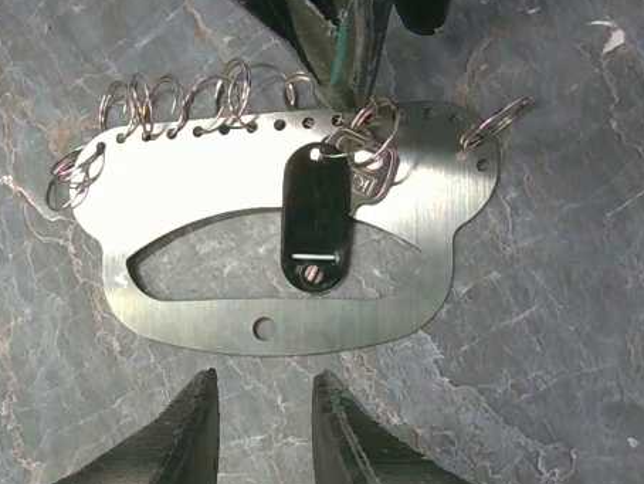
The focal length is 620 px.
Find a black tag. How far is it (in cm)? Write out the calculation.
Pixel: (317, 182)
Opposite edges: (315, 293), (318, 144)
Apparent size = √((318 − 315)² + (293 − 144)²) = 149 px
Real size ≈ 5.0 cm
Depth = focal length × real size / apparent size = 620 × 5.0 / 149 = 20.8 cm
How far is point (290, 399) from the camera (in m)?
0.21
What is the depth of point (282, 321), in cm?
20.9
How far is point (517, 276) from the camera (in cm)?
19.0
